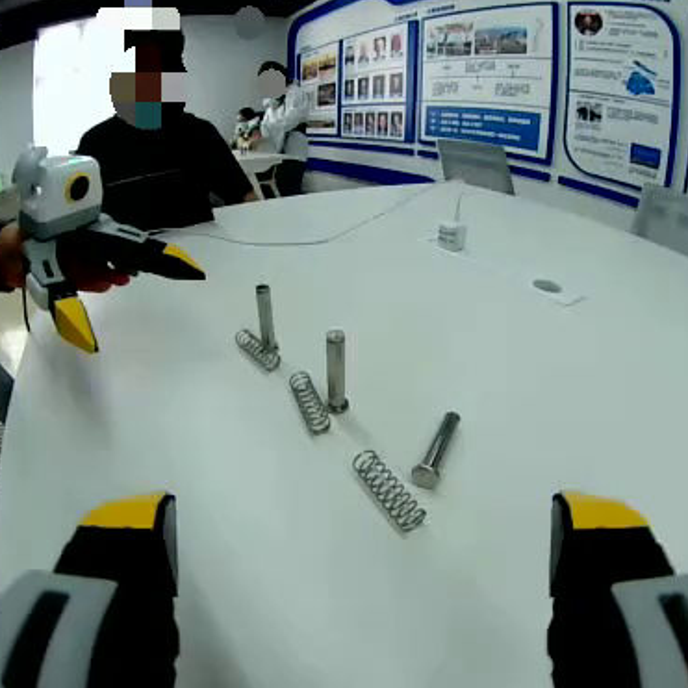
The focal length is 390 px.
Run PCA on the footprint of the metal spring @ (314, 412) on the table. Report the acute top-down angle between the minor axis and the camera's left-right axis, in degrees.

21 deg.

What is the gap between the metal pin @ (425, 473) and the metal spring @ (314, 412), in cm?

6.2 centimeters.

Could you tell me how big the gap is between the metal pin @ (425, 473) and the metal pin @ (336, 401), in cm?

6.3 centimeters.

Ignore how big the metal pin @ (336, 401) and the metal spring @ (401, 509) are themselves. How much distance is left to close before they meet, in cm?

4.5 centimeters.

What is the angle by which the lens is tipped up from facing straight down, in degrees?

58 deg.

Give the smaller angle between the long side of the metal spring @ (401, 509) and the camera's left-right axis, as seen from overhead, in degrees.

61 deg.

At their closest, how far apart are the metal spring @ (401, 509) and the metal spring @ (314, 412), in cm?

3.1 centimeters.

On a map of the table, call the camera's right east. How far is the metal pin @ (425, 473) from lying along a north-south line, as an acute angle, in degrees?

27 deg.

